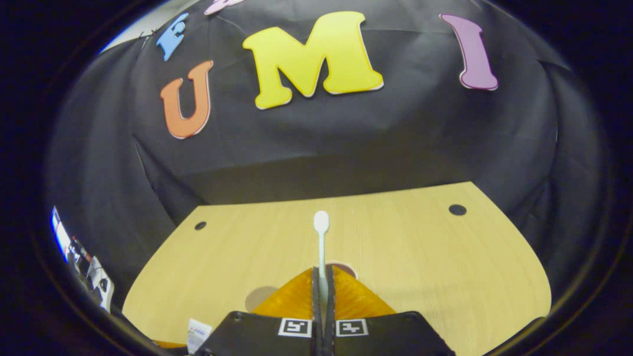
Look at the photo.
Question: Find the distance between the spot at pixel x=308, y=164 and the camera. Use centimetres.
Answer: 54.5 cm

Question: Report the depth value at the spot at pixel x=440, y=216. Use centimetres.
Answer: 40.0 cm

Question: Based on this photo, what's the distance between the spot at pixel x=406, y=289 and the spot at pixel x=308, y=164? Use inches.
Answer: 16.8 in

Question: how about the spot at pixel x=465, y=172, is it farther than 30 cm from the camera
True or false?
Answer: true

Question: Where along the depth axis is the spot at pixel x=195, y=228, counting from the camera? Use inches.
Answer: 22.4 in

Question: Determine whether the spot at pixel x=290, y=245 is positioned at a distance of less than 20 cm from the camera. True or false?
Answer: false

